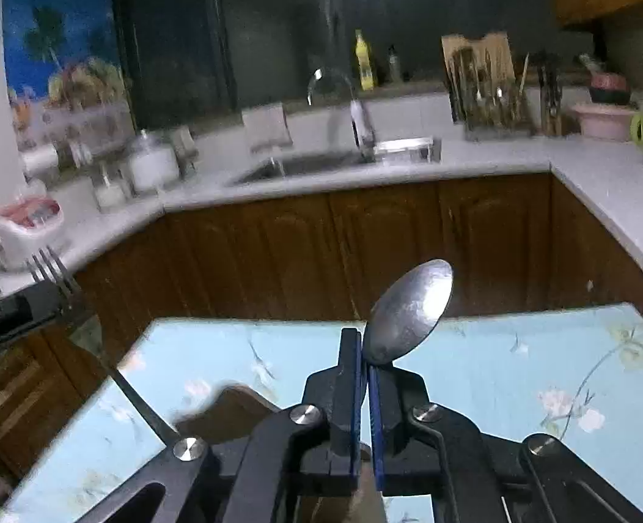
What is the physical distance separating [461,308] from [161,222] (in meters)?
1.20

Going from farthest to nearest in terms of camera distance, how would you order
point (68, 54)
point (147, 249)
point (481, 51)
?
1. point (68, 54)
2. point (147, 249)
3. point (481, 51)

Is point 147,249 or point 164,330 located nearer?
point 164,330

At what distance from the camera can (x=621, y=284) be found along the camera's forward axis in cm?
50.9

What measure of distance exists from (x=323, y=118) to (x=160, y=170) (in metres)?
0.83

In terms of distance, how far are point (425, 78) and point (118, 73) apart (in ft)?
5.93

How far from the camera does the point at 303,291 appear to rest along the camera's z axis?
55.37 inches

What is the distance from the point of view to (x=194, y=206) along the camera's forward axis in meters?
1.38

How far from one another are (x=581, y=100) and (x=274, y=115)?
1.38 metres

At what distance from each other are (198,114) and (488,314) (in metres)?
1.82

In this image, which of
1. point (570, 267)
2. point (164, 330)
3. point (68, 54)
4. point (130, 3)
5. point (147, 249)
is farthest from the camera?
point (130, 3)

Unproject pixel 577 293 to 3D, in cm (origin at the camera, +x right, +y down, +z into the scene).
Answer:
(63.8, 8.9, 78.9)

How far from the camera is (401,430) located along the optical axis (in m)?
0.08

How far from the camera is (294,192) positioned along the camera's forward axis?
122.6 cm

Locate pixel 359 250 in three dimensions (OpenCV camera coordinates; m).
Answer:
(0.126, -0.036, 1.258)

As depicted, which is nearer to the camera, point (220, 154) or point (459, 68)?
point (459, 68)

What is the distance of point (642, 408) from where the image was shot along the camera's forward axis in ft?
0.84

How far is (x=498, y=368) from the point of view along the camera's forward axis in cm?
38.3

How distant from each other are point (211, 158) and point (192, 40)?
28.91 inches

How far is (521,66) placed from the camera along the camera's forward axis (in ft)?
4.06

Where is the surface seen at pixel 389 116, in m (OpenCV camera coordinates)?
(0.286, -0.622, 1.518)

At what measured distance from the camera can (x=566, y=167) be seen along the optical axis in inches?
33.01

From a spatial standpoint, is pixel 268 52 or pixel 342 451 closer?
pixel 342 451
